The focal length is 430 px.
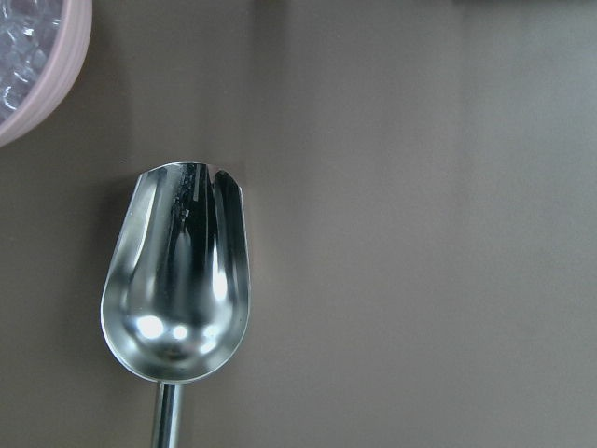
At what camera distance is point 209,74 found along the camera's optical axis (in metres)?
0.304

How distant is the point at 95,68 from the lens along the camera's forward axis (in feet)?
0.982

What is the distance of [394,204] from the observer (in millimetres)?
324

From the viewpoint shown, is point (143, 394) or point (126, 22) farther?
point (143, 394)

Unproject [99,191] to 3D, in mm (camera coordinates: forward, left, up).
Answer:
(310, 144, 22)

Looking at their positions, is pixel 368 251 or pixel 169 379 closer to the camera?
pixel 169 379

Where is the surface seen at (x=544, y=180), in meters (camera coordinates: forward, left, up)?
(0.328, -0.186, 0.032)

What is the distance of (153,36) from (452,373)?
13.31 inches

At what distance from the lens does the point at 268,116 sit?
0.310 metres

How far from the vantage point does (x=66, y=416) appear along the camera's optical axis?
331 mm

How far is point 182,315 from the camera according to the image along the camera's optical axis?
0.292 m

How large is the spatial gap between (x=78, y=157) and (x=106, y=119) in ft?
0.111

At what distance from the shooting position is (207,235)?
0.297m

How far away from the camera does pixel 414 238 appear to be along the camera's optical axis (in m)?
0.328

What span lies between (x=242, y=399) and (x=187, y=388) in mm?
43

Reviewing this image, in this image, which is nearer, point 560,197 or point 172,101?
point 172,101

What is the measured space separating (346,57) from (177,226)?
0.552 ft

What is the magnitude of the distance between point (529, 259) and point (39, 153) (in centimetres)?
37.2

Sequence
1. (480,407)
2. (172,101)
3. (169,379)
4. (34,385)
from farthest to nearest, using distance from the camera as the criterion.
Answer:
1. (480,407)
2. (34,385)
3. (172,101)
4. (169,379)

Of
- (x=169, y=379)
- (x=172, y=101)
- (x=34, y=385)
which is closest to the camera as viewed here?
(x=169, y=379)

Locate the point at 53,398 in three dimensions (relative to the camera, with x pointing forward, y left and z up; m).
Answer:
(0.329, 0.188, -0.134)

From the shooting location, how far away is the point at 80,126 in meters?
0.304

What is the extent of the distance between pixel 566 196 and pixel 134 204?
0.319 meters
